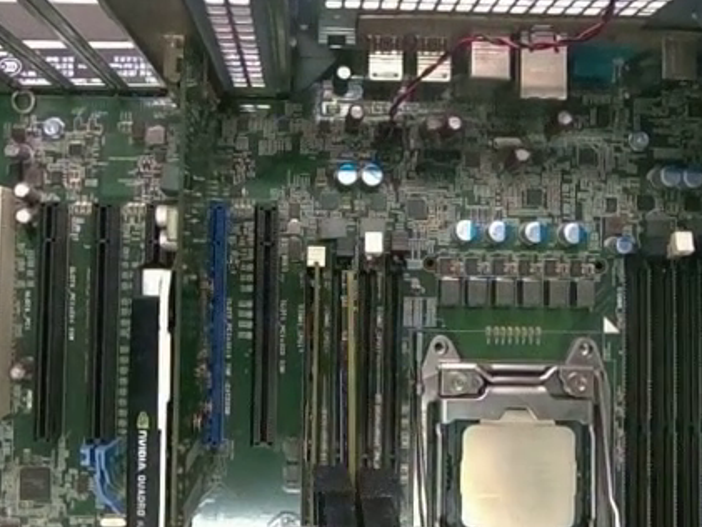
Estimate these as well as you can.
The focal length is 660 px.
* **true distance the CPU socket at (514, 459) to the spot at pixel (225, 134) (cm):** 16.5
* **camera-to-CPU socket at (514, 459) distance (cm):** 25.2
* **direct distance the spot at pixel (60, 172)–the spot at pixel (125, 287) (cm):** 5.1
* **viewer distance to the spot at pixel (567, 157) (cm):** 26.3
* **3D dist the spot at pixel (567, 157) to the spot at pixel (265, 202) (cm):** 11.9
* **estimated depth of the spot at pixel (60, 172) (cm):** 24.7
* **line length the spot at pixel (504, 472) to the spot at pixel (551, 189) (cm):** 11.0
* **depth of the spot at pixel (551, 189) (cm):** 26.2
